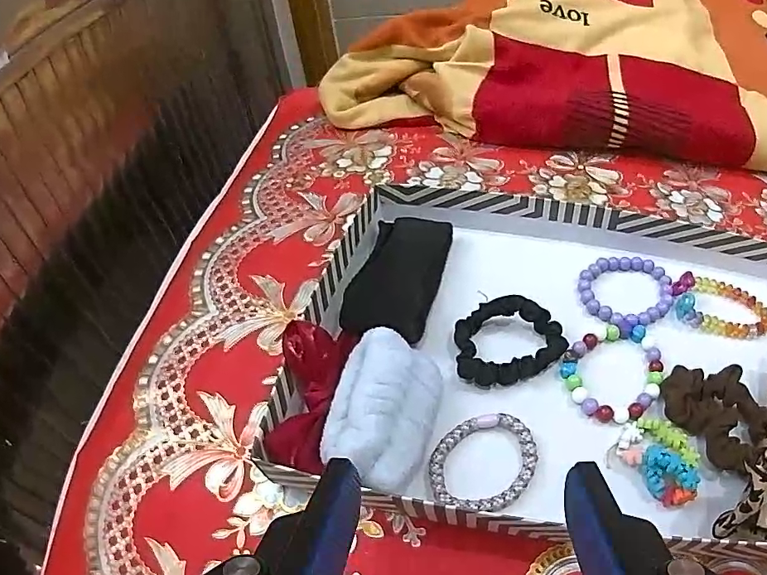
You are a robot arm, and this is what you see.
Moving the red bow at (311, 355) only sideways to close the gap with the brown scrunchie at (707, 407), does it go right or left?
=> right
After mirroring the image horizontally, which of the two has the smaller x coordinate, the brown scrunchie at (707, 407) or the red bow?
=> the brown scrunchie
